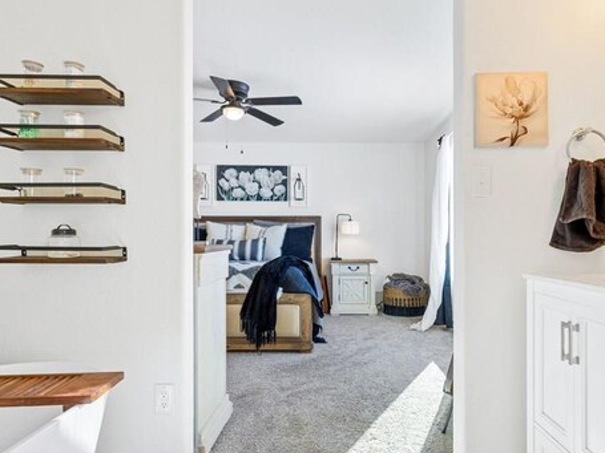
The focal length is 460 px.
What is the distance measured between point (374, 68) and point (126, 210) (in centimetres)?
272

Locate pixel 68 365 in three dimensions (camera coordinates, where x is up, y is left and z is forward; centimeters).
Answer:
(-54, 89, 184)

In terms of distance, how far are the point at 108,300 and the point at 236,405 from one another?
4.22ft

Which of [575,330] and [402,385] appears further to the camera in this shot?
[402,385]

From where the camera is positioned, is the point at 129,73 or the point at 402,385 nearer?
the point at 129,73

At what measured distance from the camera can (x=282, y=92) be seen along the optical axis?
474 centimetres

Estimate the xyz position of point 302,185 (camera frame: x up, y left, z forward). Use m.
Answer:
(0.61, -0.02, 6.91)

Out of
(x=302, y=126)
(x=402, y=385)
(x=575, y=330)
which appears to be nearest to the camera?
(x=575, y=330)

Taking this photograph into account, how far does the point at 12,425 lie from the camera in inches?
62.8

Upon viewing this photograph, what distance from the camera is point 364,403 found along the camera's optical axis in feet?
9.43

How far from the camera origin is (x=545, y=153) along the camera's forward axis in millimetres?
1886

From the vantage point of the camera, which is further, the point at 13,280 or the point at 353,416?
the point at 353,416

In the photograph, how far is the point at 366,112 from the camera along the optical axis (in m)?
5.30

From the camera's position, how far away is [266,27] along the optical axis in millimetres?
3280

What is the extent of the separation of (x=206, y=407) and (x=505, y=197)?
1754 millimetres

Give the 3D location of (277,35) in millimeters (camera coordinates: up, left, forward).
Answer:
(1370, 172, 3398)

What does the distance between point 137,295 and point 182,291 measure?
0.61 feet

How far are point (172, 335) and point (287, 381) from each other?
1615 millimetres

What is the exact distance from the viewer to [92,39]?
201 cm

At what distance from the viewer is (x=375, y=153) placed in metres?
6.84

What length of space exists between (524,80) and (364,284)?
4679 mm

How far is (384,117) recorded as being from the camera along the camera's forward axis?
18.0 ft

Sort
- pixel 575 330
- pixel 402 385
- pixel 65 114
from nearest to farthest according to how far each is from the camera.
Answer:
pixel 575 330 < pixel 65 114 < pixel 402 385
